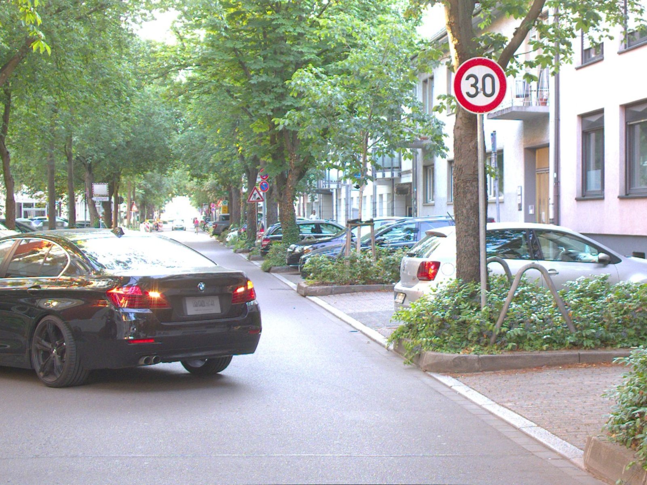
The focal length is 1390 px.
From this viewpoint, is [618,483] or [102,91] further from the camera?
[102,91]

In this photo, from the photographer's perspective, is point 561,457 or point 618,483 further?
point 561,457

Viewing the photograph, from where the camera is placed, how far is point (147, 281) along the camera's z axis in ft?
39.5

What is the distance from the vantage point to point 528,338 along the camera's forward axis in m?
14.1

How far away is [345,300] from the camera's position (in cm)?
2600

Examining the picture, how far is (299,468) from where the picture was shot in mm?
8575

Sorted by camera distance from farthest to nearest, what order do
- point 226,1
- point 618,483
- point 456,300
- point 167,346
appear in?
point 226,1 > point 456,300 > point 167,346 > point 618,483

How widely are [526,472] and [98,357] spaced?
17.0ft

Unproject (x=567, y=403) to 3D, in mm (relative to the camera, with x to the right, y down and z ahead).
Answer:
(2055, 1349, 11659)

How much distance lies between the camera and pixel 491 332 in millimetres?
14276

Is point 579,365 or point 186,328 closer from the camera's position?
point 186,328

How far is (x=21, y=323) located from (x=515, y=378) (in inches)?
233

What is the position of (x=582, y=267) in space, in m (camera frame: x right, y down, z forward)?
(3.27, 0.31, 17.44)

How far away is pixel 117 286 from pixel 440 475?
4.74 meters

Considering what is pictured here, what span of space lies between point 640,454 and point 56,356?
21.0 ft

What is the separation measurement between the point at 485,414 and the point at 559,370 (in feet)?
9.60

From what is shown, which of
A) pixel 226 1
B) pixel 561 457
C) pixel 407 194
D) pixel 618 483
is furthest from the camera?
pixel 407 194

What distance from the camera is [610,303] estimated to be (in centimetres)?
1584

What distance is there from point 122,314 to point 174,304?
1.57 feet

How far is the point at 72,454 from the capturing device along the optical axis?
896 cm

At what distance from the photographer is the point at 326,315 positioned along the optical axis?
74.3 feet

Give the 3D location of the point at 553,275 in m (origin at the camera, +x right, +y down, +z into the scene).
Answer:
(2.88, 0.41, 17.32)

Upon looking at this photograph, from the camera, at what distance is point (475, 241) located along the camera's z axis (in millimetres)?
15242
